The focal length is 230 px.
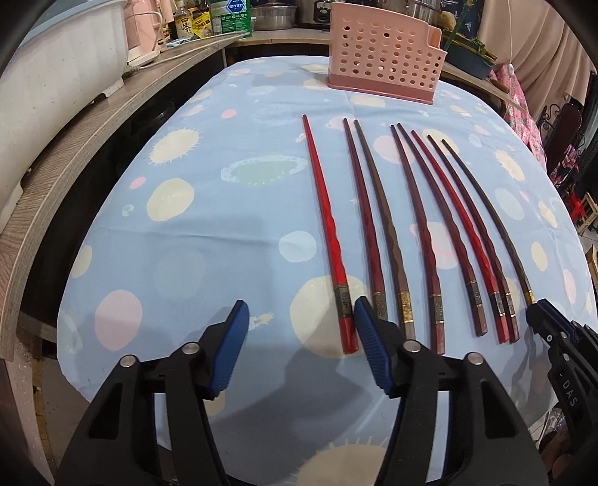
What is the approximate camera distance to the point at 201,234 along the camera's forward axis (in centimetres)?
15.6

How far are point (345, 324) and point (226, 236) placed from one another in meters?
0.098

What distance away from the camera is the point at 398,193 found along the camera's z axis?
17.7cm

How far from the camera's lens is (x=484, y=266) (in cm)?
13.8

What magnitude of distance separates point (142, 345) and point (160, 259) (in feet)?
0.207

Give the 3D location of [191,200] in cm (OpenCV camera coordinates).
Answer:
(-8.9, -3.5, 17.4)

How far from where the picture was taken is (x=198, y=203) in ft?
0.564

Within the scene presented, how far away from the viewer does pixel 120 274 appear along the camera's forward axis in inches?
5.41

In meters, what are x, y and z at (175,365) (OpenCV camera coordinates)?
(-0.043, 0.043, 0.063)

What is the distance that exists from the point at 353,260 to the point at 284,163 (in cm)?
10.5

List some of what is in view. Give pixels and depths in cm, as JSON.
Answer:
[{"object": "pink basket", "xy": [382, 62], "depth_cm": 24.6}, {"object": "tabletop", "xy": [186, 239], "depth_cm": 15.4}, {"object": "bright red chopstick", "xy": [329, 239], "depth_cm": 15.3}]

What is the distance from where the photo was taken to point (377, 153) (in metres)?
0.205

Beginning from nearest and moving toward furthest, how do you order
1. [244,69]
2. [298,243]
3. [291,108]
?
[298,243] → [291,108] → [244,69]

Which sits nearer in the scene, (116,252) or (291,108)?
(116,252)

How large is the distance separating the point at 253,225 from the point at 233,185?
0.046m

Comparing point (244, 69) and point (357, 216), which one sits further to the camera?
point (244, 69)

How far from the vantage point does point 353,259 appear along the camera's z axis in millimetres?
147

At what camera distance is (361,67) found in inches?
10.26
